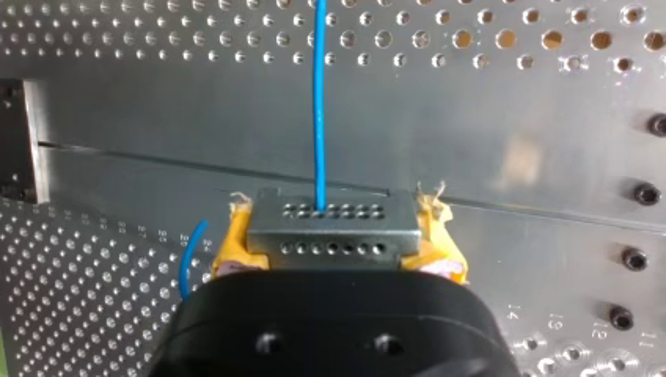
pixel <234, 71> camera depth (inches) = 11.3
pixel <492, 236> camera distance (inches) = 9.6
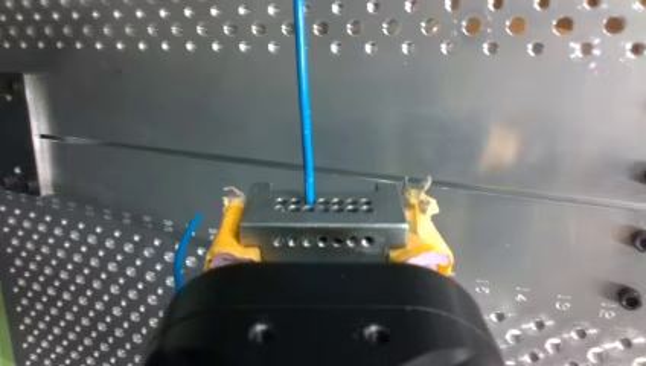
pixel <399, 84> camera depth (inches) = 9.6
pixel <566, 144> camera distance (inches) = 8.6
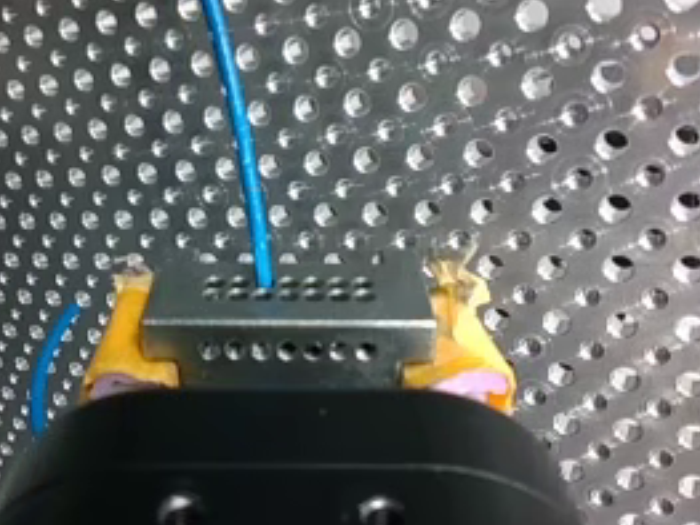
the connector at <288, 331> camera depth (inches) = 4.5
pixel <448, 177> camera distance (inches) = 10.8
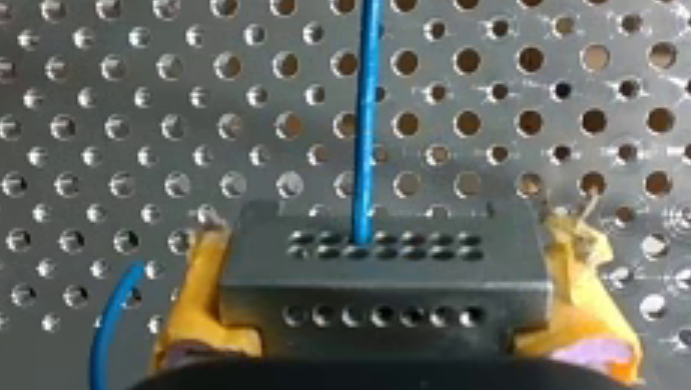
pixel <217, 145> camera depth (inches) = 12.1
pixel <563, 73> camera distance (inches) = 11.1
